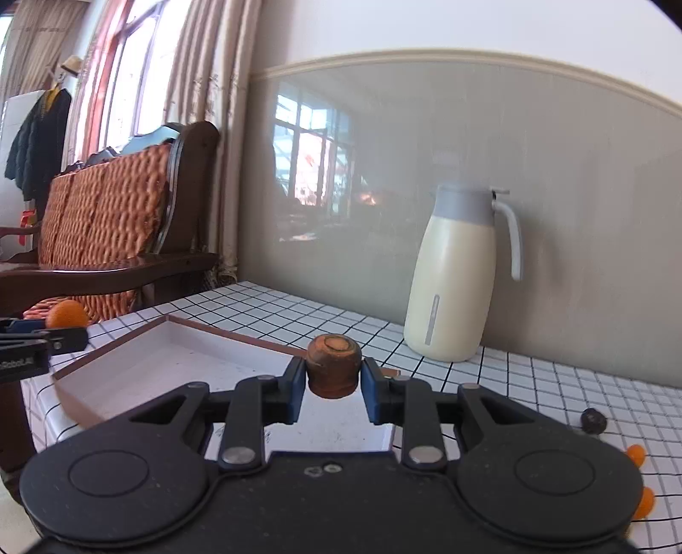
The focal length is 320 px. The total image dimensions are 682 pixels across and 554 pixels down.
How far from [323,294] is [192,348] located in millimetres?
368

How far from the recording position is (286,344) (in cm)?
49.0

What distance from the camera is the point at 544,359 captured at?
513mm

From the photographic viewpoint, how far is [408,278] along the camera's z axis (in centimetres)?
62.7

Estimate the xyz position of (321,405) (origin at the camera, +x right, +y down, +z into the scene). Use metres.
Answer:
(-0.017, 0.130, 0.344)

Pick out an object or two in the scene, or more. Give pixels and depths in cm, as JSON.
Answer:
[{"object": "brown fruit stub", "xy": [333, 362], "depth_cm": 13.3}]

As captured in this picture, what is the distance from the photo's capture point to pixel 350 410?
338 millimetres

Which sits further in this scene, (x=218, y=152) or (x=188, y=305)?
(x=218, y=152)

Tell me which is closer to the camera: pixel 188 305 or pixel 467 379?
pixel 467 379

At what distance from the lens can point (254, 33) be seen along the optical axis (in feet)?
2.092

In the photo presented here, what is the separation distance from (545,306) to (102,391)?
70.7 cm

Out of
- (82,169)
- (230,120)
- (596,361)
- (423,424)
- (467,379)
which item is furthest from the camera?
(82,169)

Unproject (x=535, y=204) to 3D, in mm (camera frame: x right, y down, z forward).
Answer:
(361, -154, 481)

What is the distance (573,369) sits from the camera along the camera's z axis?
44.9 centimetres

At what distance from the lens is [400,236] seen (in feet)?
2.030

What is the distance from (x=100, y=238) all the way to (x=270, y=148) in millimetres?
613

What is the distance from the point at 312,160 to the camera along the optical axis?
68.1cm

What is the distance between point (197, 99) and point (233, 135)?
0.185 metres
